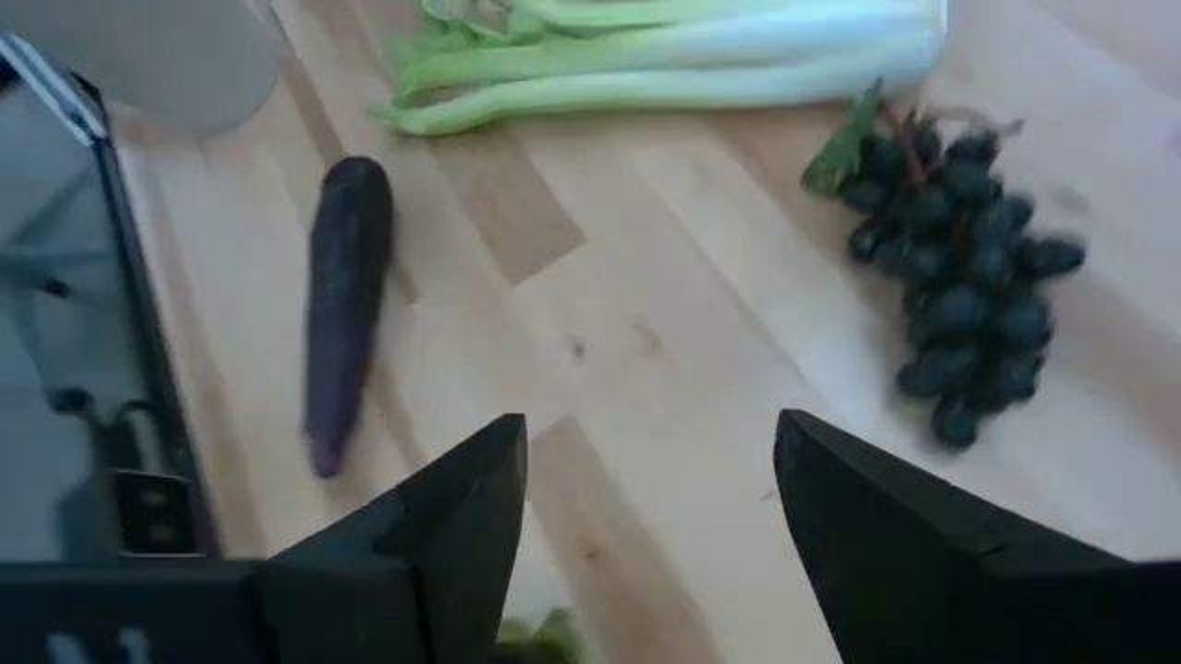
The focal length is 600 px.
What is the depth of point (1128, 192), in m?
0.265
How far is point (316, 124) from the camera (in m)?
0.388
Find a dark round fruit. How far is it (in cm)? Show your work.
Location: (956, 417)
Edges: (955, 395), (955, 447)
Span in the image = 447 − 395 = 52 px
Real span ≈ 2.0 cm
Distance = focal length × real span ÷ span in the image = 600 × 2.0 ÷ 52 = 23.1 cm
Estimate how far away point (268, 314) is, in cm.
33.7
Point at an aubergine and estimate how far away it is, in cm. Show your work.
Location: (351, 242)
Edges: (337, 472), (357, 157)
Span in the image = √((357 − 337)² + (472 − 157)²) = 316 px
Real span ≈ 16.1 cm
Distance = focal length × real span ÷ span in the image = 600 × 16.1 ÷ 316 = 30.6 cm
